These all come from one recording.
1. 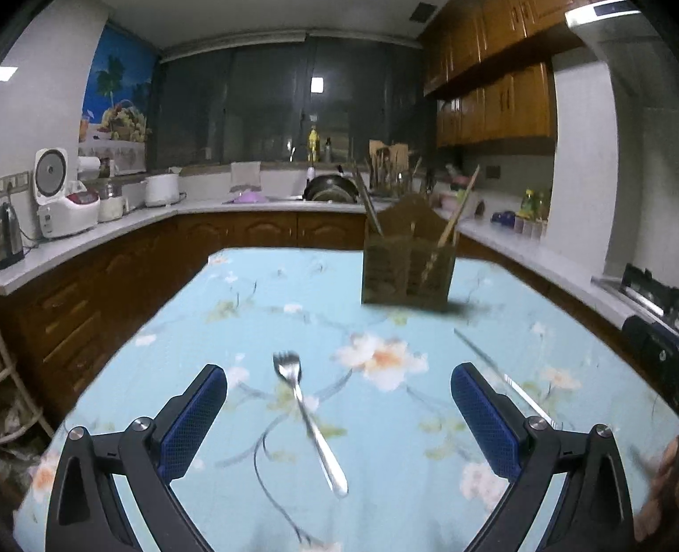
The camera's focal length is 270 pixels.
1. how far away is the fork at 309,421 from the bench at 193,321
about 262 mm
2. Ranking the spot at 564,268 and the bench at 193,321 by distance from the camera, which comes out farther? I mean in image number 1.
the spot at 564,268
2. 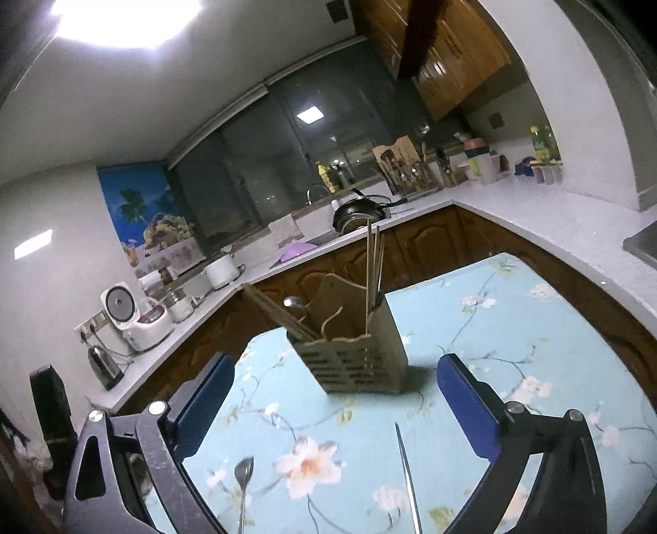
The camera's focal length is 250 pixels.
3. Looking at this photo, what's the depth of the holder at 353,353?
about 315 mm
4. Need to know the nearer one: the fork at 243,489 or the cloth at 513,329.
the fork
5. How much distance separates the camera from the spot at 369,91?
about 1470 mm
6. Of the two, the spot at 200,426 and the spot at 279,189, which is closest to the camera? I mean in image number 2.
the spot at 200,426
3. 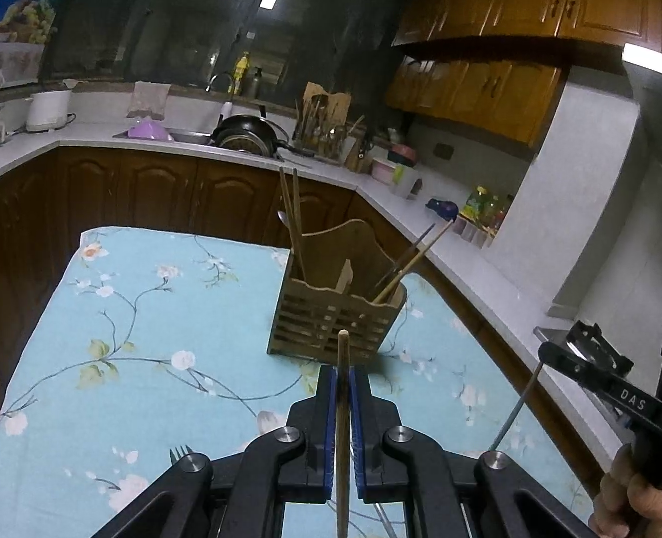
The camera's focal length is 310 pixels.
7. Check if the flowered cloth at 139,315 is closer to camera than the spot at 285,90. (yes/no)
yes
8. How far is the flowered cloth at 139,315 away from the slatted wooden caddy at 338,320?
about 298 mm
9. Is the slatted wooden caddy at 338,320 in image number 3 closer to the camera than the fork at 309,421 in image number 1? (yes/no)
no
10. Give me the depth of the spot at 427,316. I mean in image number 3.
about 692 mm
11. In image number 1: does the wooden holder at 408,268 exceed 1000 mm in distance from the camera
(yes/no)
no
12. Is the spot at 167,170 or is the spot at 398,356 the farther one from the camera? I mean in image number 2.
the spot at 167,170
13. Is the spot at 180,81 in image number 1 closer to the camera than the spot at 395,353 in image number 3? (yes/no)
no
